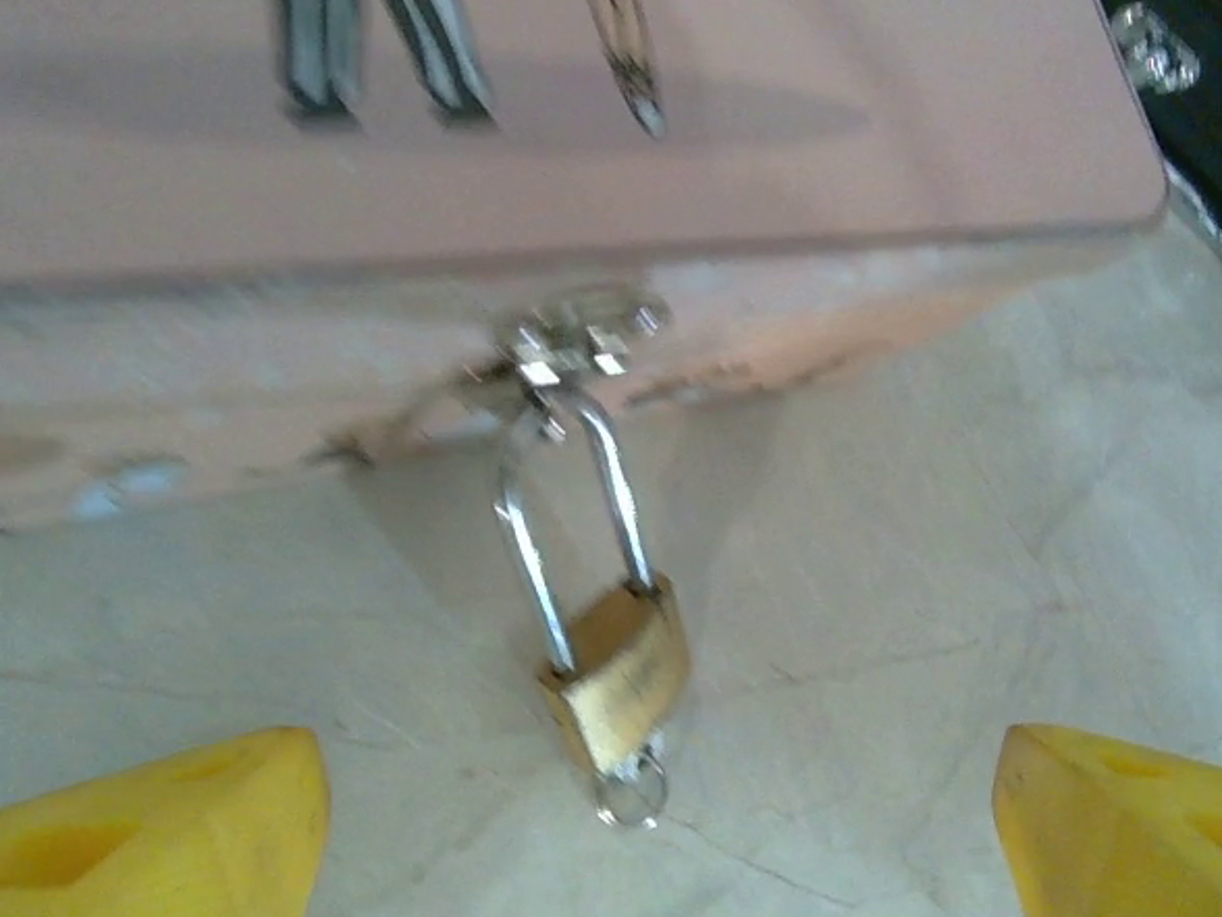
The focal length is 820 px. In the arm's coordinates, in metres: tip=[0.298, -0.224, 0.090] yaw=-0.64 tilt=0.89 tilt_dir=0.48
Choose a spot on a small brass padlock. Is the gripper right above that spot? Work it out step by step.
Small brass padlock: pixel (614, 680)
Spot straight below the gripper: (475, 758)
Error right in the image ~ 0.015 m
Error up in the image ~ 0.014 m
Image right, in the arm's axes = (cos(yaw), sin(yaw)) = (cos(-0.64), sin(-0.64)) = (0.802, -0.597)
Image up, in the arm's axes = (-sin(yaw), cos(yaw)) = (0.597, 0.802)
Move = error right * image right + error up * image up = 0.015 * (0.802, -0.597) + 0.014 * (0.597, 0.802) = (0.020, 0.002) m
New position = tip + move = (0.298, -0.224) + (0.020, 0.002) = (0.318, -0.222) m
Distance to move = sqrt(0.020**2 + 0.002**2) = 0.02010 m
Lined up (within 0.02 m)? 0.02010 >= 0.02, so no
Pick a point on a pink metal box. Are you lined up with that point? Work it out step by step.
Pink metal box: pixel (873, 129)
Spot straight below the gripper: (475, 758)
Error right in the image ~ 0.026 m
Error up in the image ~ 0.087 m
Image right, in the arm's axes = (cos(yaw), sin(yaw)) = (cos(-0.64), sin(-0.64)) = (0.802, -0.597)
Image up, in the arm's axes = (-sin(yaw), cos(yaw)) = (0.597, 0.802)
Move = error right * image right + error up * image up = 0.026 * (0.802, -0.597) + 0.087 * (0.597, 0.802) = (0.073, 0.054) m
New position = tip + move = (0.298, -0.224) + (0.073, 0.054) = (0.371, -0.170) m
Distance to move = sqrt(0.073**2 + 0.054**2) = 0.091 m
Lined up (within 0.02 m)? 0.091 >= 0.02, so no
